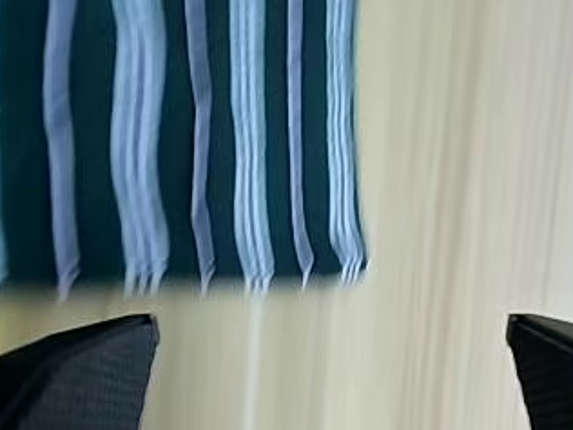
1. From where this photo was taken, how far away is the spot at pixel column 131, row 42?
14.3 cm.
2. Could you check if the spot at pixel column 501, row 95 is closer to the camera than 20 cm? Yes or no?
No.
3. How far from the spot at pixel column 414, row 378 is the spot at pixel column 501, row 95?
15.4 cm.
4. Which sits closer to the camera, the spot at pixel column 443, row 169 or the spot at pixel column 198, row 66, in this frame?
The spot at pixel column 198, row 66.
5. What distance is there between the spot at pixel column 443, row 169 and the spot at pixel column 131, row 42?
15.2 cm.
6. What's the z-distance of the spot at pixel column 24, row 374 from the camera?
7.0 cm.
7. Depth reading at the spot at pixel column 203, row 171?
15.7 cm.
